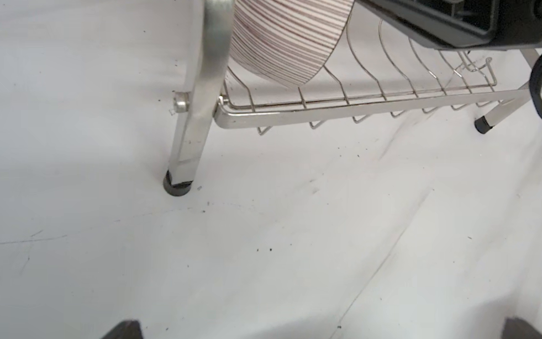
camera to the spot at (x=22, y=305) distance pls 19.5 centimetres.
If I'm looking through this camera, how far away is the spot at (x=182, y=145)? 18.8 centimetres.
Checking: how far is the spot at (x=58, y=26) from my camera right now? 25.4 centimetres.
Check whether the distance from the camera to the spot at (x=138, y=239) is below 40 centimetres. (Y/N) Y.
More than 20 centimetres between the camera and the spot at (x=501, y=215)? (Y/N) Y.
